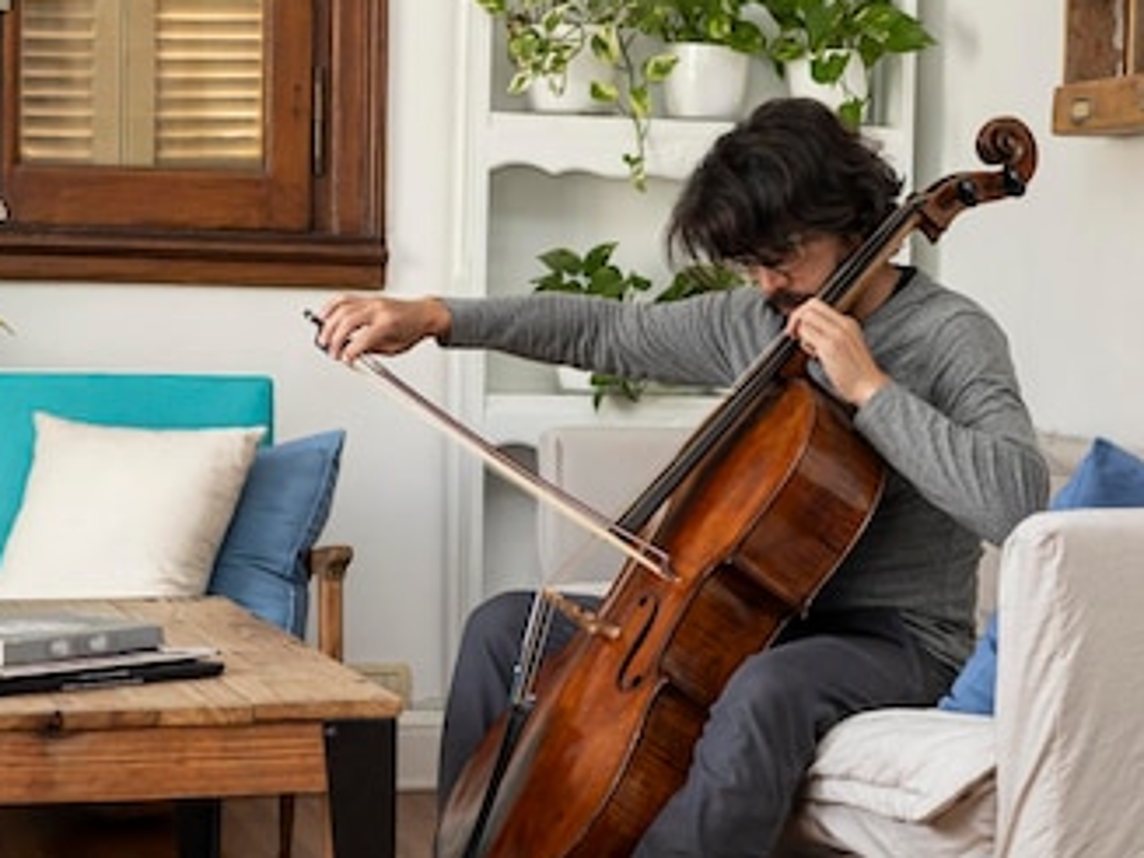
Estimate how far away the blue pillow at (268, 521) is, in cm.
453.9
